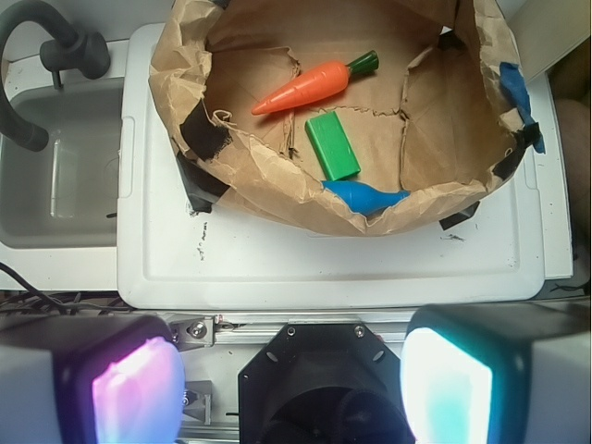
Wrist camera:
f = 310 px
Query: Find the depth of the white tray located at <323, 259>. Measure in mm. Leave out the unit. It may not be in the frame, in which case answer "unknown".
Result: 281
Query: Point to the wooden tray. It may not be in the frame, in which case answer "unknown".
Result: unknown
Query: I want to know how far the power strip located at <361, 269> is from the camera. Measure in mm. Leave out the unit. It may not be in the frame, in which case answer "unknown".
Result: unknown
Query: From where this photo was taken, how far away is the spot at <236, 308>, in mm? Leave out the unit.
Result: 279
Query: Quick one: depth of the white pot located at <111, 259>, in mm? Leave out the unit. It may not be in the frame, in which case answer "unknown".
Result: unknown
